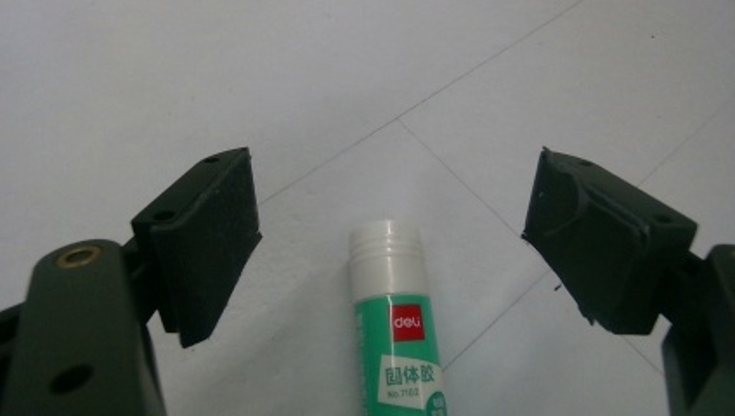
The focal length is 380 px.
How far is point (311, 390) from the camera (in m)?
0.122
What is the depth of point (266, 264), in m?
0.141
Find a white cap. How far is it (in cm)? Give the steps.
Position in the image: (387, 253)
Edges: (381, 221), (390, 293)
Apparent span = sqrt((390 - 381)^2 + (293 - 221)^2) = 73 px
True span ≈ 2.3 cm
Depth = focal length * true span / apparent span = 380 * 2.3 / 73 = 12.0 cm
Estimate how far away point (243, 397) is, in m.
0.121
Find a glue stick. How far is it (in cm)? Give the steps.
Position in the image: (396, 335)
Edges: (358, 323), (430, 316)
Apparent span = sqrt((430 - 358)^2 + (323 - 316)^2) = 72 px
True span ≈ 2.2 cm
Depth = focal length * true span / apparent span = 380 * 2.2 / 72 = 11.6 cm
